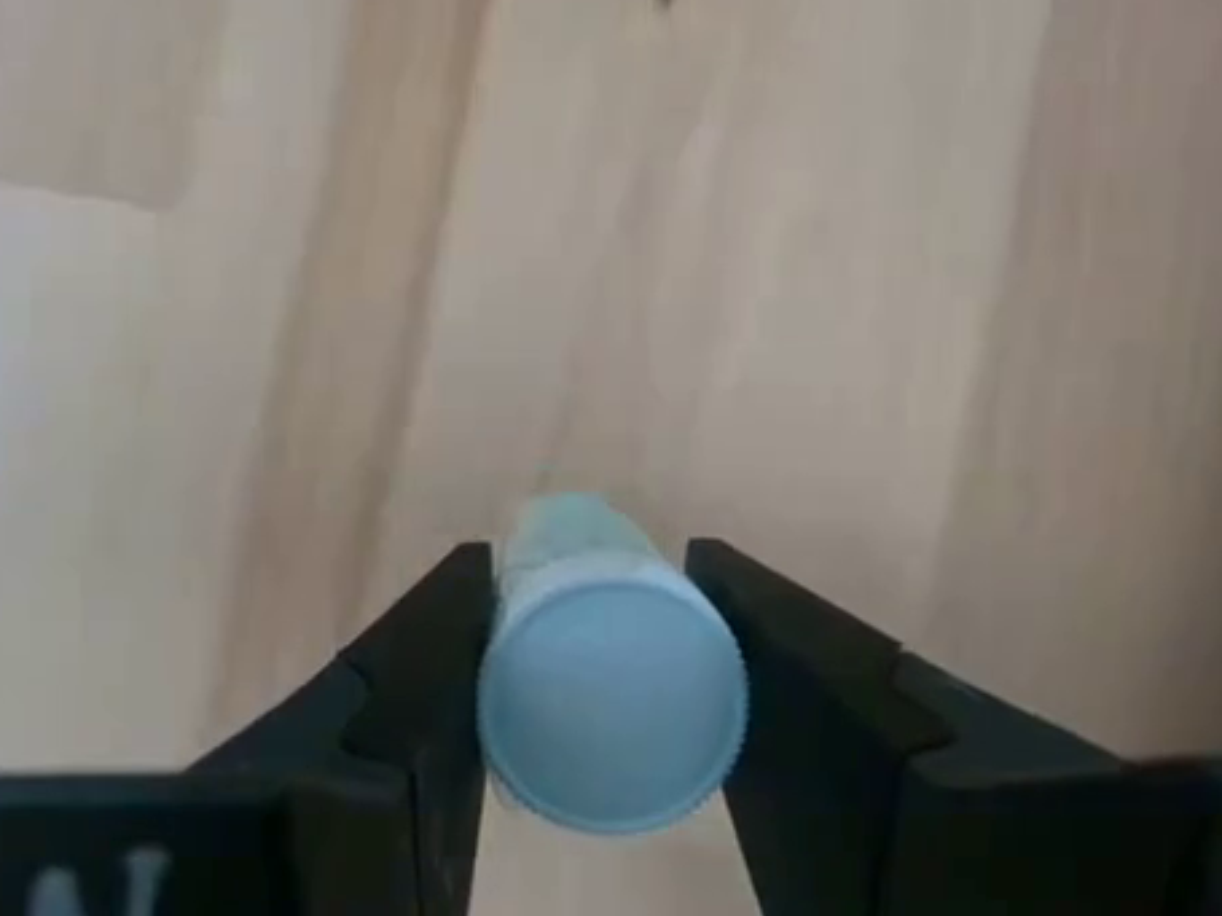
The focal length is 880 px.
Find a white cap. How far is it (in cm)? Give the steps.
Pixel: (616, 686)
Endpoints: (612, 552), (612, 831)
Size in the image = 831 - 552 = 279 px
Actual size ≈ 2.6 cm
Depth = focal length · actual size / size in the image = 880 · 2.6 / 279 = 8.2 cm
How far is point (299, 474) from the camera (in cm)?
15.3
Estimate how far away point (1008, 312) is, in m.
0.14
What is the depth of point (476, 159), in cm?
15.1
